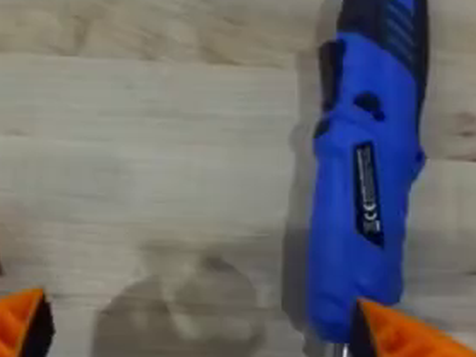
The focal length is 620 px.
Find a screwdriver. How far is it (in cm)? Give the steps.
Pixel: (367, 140)
Edge pixels: (315, 159), (424, 164)
Size in pixels = sqrt((424 - 315)^2 + (164 - 159)^2) = 109 px
True size: about 5.5 cm
Depth = focal length * true size / size in pixels = 620 * 5.5 / 109 = 31.3 cm
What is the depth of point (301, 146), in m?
0.342
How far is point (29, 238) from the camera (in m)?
0.343
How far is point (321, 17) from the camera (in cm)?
34.5
